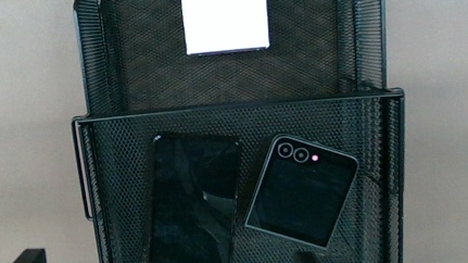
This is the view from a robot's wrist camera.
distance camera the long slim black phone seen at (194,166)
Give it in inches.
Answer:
Its depth is about 13.5 inches.
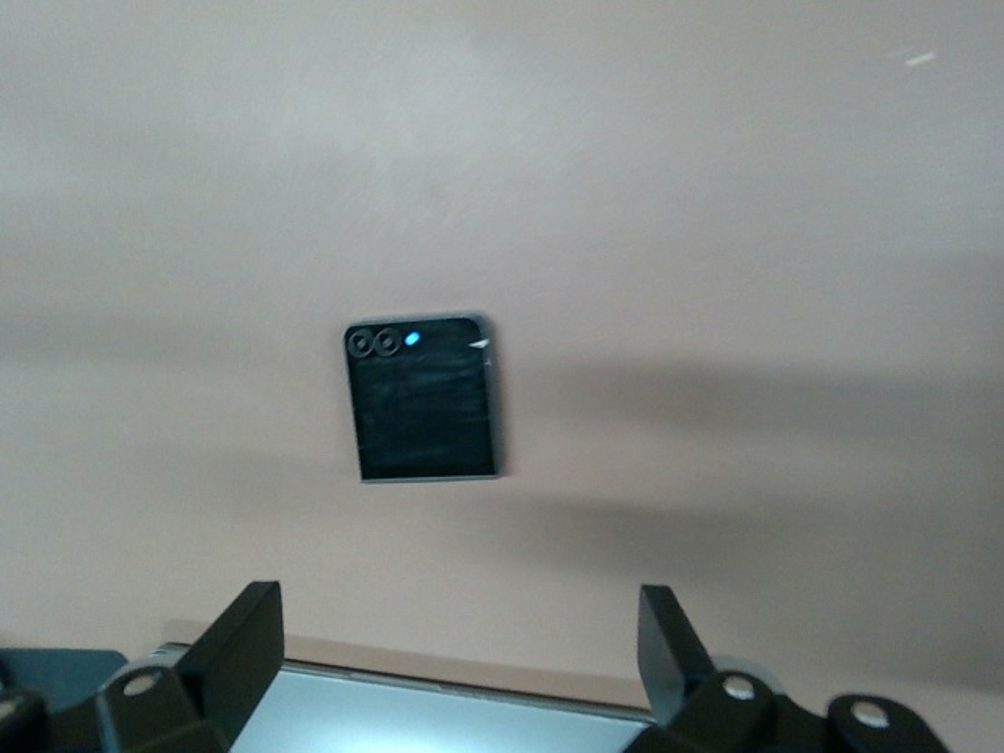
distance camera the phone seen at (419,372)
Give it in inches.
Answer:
Its depth is about 12.0 inches.
